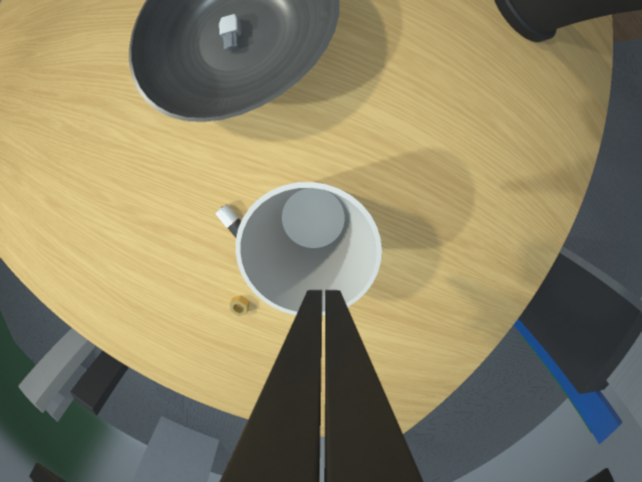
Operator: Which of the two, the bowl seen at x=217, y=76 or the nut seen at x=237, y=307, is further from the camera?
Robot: The nut is further away.
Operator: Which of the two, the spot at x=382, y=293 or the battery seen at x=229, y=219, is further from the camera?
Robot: The spot at x=382, y=293 is further away.
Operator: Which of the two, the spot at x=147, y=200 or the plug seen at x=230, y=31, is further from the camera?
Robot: The spot at x=147, y=200 is further away.
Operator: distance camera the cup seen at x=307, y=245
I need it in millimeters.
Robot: Approximately 235 mm.
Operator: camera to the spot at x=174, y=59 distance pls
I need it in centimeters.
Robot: I'd say 16.0 cm.
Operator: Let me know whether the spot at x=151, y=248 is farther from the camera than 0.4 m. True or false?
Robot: false
